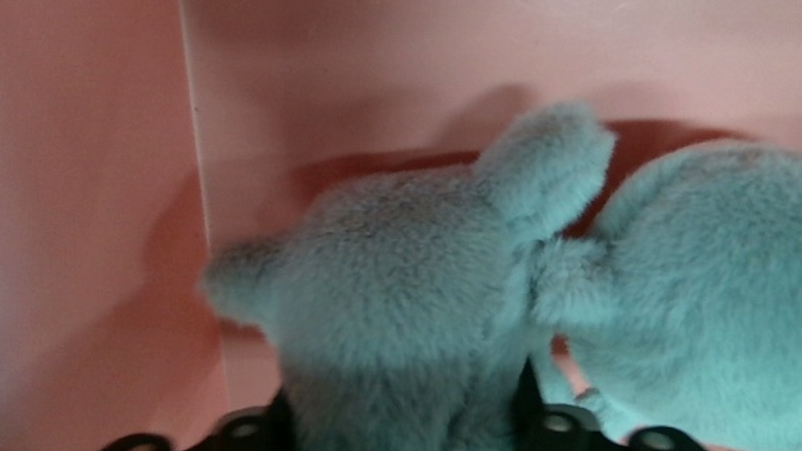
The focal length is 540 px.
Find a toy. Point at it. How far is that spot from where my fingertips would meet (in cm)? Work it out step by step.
Where the fingertips would meet: pixel (414, 374), depth ≈ 16.4 cm
Toy: pixel (720, 302), depth ≈ 11.9 cm
Forward = object depth - fingertip depth = 11.9 - 16.4 = -4.5 cm
Right of the fingertips ≈ 7.1 cm
Down from the fingertips ≈ -3.2 cm
Straight-line distance = √(forward² + right² + down²) = √((-4.5)² + 7.1² + (-3.2)²) = 9.0 cm
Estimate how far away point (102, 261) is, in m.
0.133
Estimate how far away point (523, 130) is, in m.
0.129
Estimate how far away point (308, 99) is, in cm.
16.4
